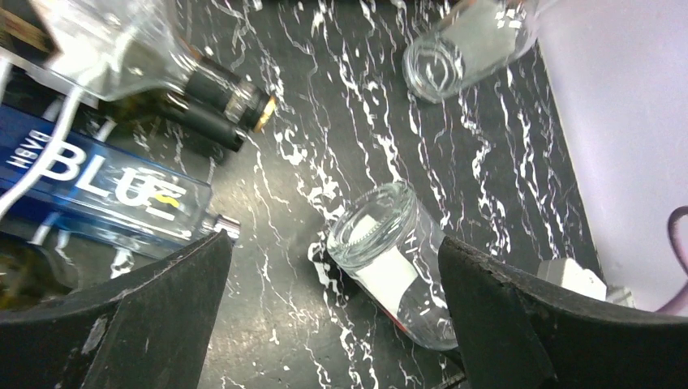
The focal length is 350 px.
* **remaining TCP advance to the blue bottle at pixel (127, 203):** 8.0 cm
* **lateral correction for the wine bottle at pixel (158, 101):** Left
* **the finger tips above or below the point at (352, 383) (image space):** Above
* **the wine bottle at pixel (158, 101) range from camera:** 29.9 cm
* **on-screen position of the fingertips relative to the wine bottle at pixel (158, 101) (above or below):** Below
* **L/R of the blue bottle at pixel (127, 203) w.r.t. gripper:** Left
